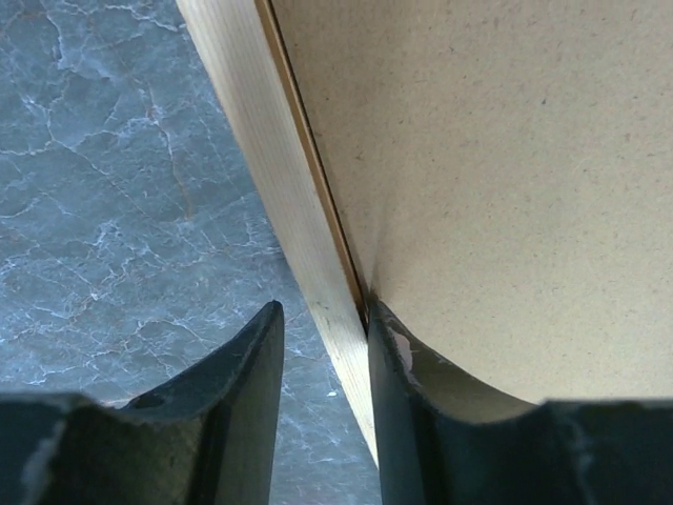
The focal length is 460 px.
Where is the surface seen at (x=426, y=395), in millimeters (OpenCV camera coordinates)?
(15, 23, 75)

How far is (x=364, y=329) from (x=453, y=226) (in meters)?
0.05

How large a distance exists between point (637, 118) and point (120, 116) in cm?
13.3

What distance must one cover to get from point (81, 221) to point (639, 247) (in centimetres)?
17.5

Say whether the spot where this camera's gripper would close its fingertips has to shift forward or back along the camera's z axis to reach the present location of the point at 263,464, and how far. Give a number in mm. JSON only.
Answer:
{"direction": "back", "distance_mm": 53}

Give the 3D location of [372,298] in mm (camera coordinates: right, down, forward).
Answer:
(12, 16, 158)

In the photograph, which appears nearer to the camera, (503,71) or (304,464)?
(503,71)

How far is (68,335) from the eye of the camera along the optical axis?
187mm

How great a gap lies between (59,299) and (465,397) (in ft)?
0.53

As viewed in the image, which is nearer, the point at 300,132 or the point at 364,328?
the point at 300,132

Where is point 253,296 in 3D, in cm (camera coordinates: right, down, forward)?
(-3.0, 1.6, 16.5)

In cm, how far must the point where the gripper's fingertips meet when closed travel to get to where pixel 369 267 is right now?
2.1

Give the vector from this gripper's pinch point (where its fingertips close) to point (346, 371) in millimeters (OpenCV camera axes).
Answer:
(8, 30, 36)

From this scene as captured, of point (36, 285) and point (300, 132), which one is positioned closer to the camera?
point (300, 132)

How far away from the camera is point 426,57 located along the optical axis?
0.346ft

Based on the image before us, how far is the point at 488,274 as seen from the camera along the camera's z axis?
0.15 metres

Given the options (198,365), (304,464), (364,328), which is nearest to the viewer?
(198,365)

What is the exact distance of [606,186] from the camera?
12.4 centimetres

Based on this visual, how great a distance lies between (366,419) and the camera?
0.21m

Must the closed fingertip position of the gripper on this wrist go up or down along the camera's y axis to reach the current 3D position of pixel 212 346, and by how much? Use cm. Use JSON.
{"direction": "down", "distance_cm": 2.0}

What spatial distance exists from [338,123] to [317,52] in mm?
18

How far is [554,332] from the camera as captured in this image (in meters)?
0.16

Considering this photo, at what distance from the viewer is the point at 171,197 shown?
0.14 meters

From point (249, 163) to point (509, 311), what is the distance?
101 millimetres

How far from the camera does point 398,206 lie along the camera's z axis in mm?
133

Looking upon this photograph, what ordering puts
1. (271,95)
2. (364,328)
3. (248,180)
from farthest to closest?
1. (364,328)
2. (248,180)
3. (271,95)

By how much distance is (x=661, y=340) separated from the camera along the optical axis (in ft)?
0.53
